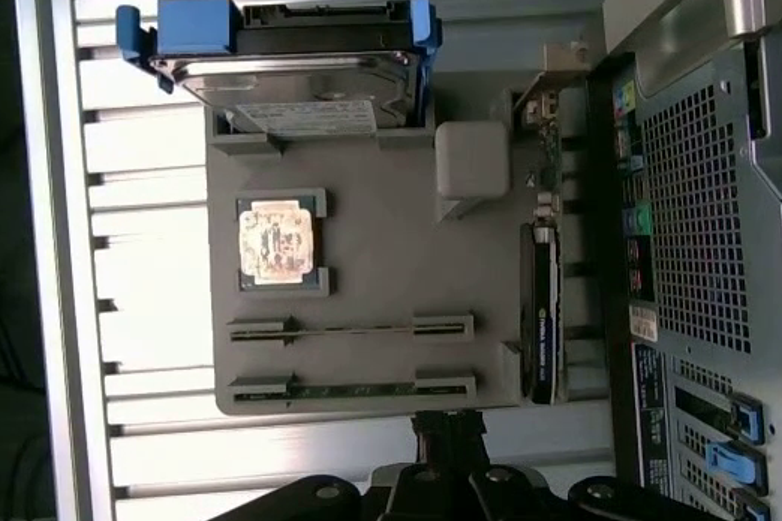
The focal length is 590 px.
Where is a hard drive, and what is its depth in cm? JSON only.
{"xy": [286, 72], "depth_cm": 22.3}
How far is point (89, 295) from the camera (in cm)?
36.9
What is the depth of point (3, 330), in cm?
112.5
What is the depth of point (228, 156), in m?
0.361
